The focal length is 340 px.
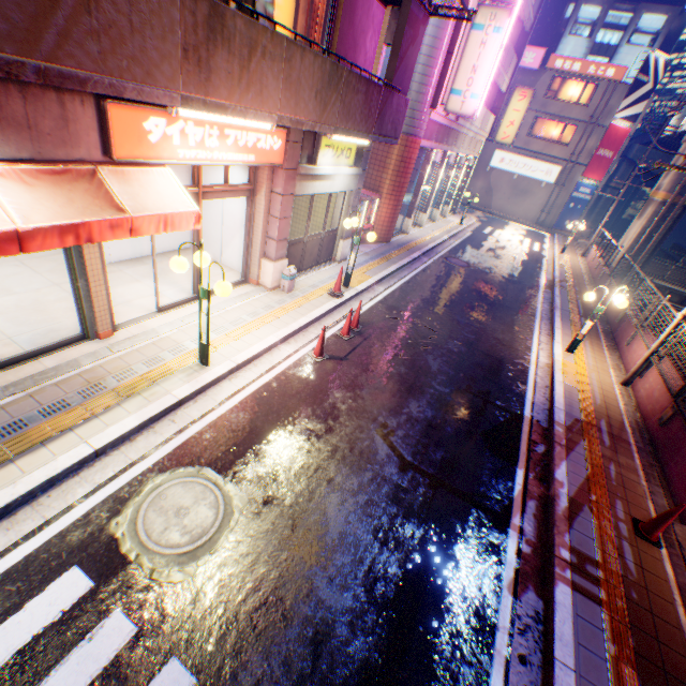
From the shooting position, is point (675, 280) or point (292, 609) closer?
point (292, 609)

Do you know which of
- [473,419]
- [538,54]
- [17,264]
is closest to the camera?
[473,419]

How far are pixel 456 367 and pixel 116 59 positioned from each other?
8.59 meters

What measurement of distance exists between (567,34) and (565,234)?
35.9 m

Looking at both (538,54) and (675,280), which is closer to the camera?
(675,280)

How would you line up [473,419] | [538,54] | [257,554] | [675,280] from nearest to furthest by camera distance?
[257,554] < [473,419] < [675,280] < [538,54]

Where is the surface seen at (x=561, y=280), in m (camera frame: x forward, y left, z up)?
(18.45, -11.74, 3.37)

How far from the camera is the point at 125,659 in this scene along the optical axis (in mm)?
3354

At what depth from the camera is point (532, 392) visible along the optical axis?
8.98 m

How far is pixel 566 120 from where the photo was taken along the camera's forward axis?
30.1 meters

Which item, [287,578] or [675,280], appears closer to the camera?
[287,578]

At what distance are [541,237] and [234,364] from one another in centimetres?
3194

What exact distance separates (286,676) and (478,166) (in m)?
40.3

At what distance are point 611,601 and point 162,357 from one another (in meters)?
8.11

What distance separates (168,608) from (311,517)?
75.3 inches

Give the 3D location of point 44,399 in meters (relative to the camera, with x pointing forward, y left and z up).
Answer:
(5.30, 4.61, -0.87)

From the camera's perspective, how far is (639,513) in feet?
20.0

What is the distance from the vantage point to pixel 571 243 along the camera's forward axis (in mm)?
29578

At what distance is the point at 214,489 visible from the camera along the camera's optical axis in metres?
4.95

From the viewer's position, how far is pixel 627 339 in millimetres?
11430

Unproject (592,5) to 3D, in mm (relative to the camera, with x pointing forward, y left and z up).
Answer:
(45281, -32900, 44503)

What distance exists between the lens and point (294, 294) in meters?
10.1

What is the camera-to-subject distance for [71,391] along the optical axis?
5523mm
